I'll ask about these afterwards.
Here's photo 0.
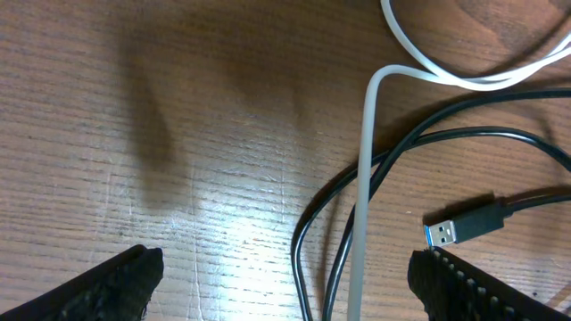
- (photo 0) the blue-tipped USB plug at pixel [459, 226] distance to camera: 140 mm.
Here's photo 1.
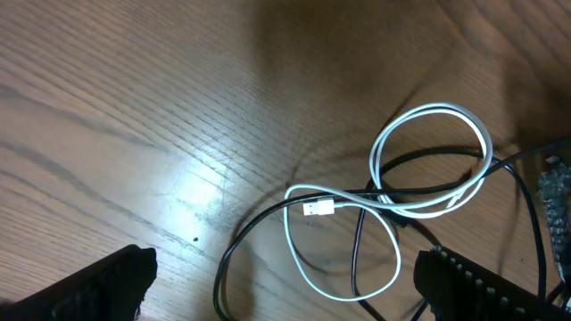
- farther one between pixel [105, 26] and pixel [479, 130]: Pixel [479, 130].
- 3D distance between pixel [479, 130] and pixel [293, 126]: 152 mm.
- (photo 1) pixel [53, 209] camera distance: 239 mm.
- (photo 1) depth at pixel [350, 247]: 263 mm.
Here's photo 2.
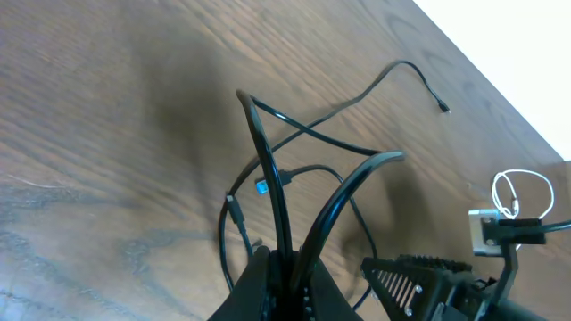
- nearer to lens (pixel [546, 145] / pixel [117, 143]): Pixel [117, 143].
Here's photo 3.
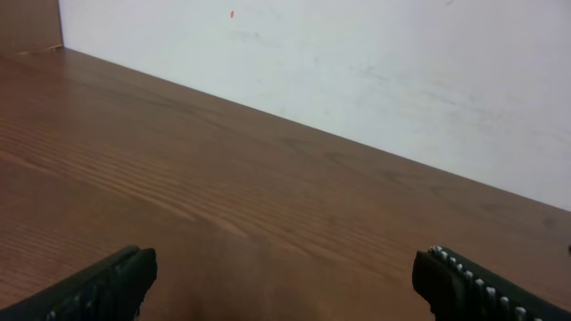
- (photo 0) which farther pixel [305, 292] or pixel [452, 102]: Pixel [305, 292].
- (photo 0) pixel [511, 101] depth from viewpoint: 134 mm.
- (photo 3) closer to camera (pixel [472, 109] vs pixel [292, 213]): Pixel [292, 213].
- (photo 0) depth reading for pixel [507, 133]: 135 mm.
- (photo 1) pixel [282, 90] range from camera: 219 mm.
